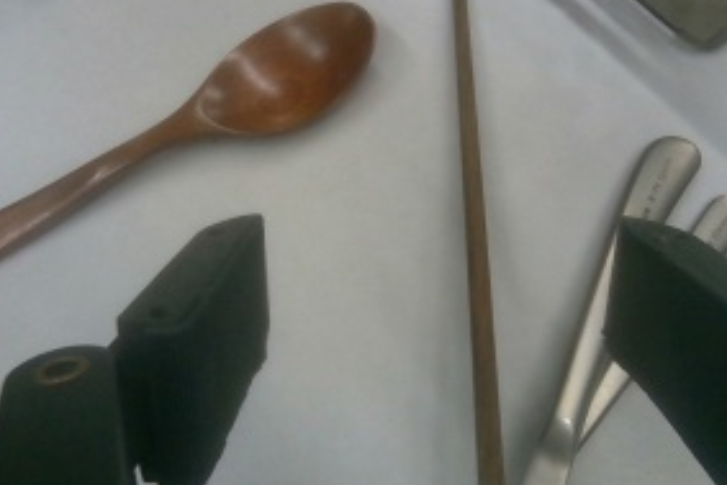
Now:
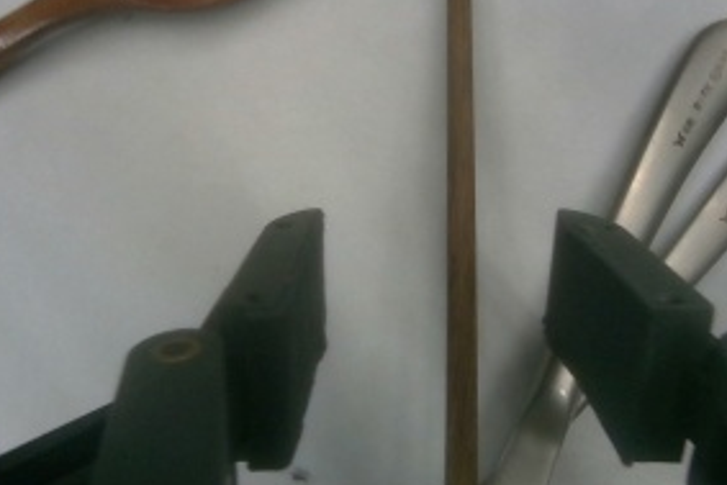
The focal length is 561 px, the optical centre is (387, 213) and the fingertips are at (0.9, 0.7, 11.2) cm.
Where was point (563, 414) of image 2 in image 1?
[570, 440]
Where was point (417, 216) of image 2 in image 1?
[442, 289]
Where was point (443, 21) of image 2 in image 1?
[455, 141]
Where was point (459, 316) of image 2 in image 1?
[482, 362]
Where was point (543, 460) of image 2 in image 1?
[557, 479]
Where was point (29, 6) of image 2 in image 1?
[145, 134]
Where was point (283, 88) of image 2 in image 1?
[333, 193]
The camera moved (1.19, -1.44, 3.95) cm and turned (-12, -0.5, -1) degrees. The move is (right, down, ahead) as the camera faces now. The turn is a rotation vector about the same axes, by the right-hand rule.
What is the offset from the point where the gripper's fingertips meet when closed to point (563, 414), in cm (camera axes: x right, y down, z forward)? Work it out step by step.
Same point in image 1: (570, 440)
Lens distortion: small
Without the rotation = (570, 440) rotated by (12, 0.5, 1) degrees = (562, 316)
Shift in y = 316 - 414 = -98 px
Pixels from centre = 316 - 213 = 103 px
Depth = (focal length * move down - pixels from centre * move ahead) / shift = (561 * (-1.44) - 103 * 3.95) / (-98) = (-807.84 - 406.85) / (-98) = -1214.69 / (-98) = 12.4 cm
Right of the camera = (x - centre x) * depth / focal length = (563 - 387) * 12.4 / 561 = 3.9 cm
Down from the camera = (y - centre y) * depth / focal length = (414 - 213) * 12.4 / 561 = 4.4 cm
From the fingertips = (right, down, depth) - fingertips = (3.9, 4.4, 12.4) - (0.9, 0.7, 11.2) = (3.0, 3.7, 1.2) cm
Would closing now pinch that exact spot? no
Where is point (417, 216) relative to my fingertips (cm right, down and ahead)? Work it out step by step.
Same point in image 1: (442, 289)
Lens distortion: small
Without the rotation = (442, 289) rotated by (12, 0.5, 1) degrees = (446, 172)
Shift in y = 172 - 216 = -44 px
Pixels from centre = 172 - 213 = -41 px
Depth = (focal length * move down - pixels from centre * move ahead) / shift = (561 * (-1.44) - (-41) * 3.95) / (-44) = (-807.84 - (-161.95)) / (-44) = -645.89 / (-44) = 14.7 cm
Right of the camera = (x - centre x) * depth / focal length = (417 - 387) * 14.7 / 561 = 0.8 cm
Down from the camera = (y - centre y) * depth / focal length = (216 - 213) * 14.7 / 561 = 0.1 cm
From the fingertips = (right, down, depth) - fingertips = (0.8, 0.1, 14.7) - (0.9, 0.7, 11.2) = (-0.1, -0.6, 3.5) cm
Would closing now pinch that exact spot? no
